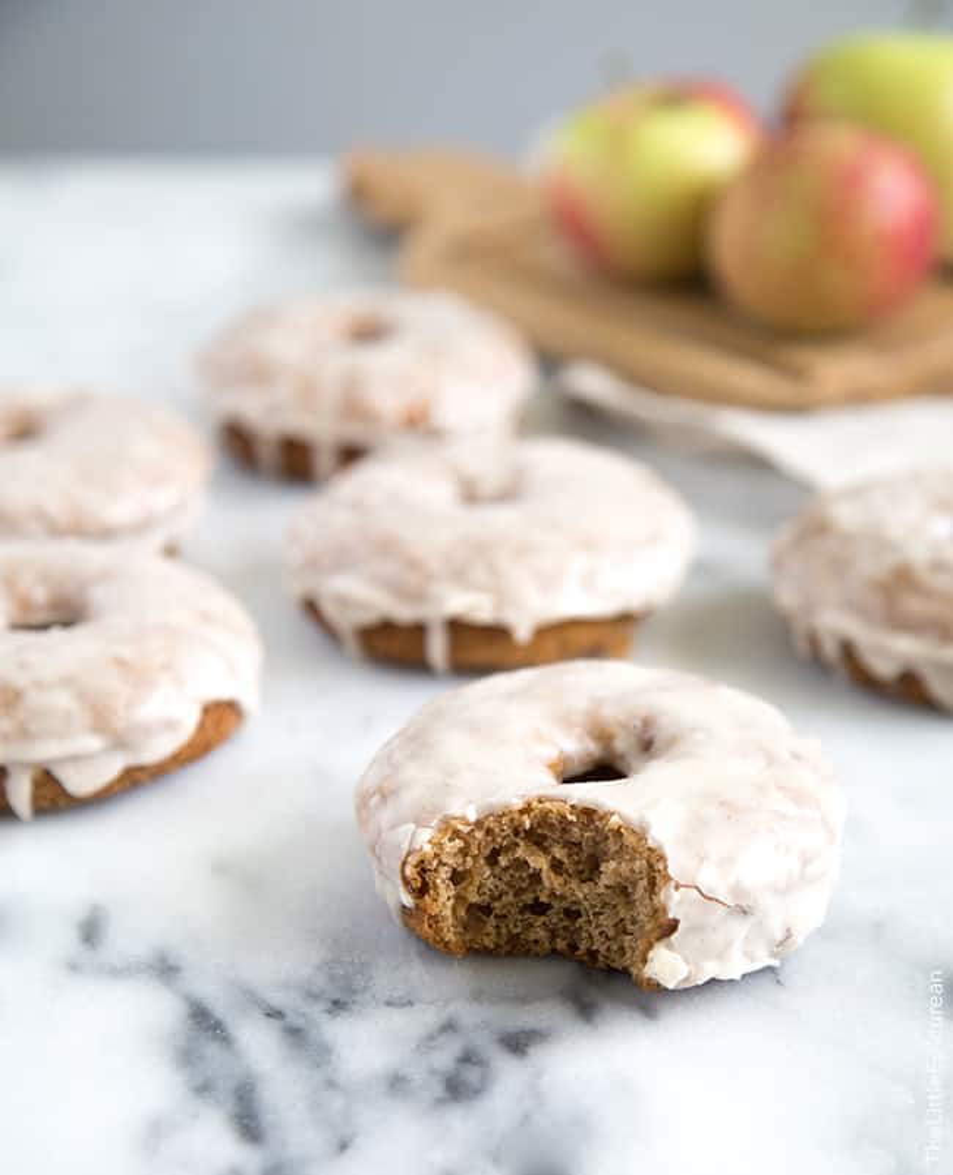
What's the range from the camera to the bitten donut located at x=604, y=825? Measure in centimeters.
Roughly 48.9 centimeters.

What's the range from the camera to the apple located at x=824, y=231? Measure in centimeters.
Roughly 71.2 centimeters.

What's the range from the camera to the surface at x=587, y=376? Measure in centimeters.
Roughly 72.3 centimeters.

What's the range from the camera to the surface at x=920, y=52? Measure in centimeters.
Roughly 78.2 centimeters.

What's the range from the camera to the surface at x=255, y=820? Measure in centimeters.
Roughly 53.9 centimeters.

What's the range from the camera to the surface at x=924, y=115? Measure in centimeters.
Roughly 77.0 centimeters.

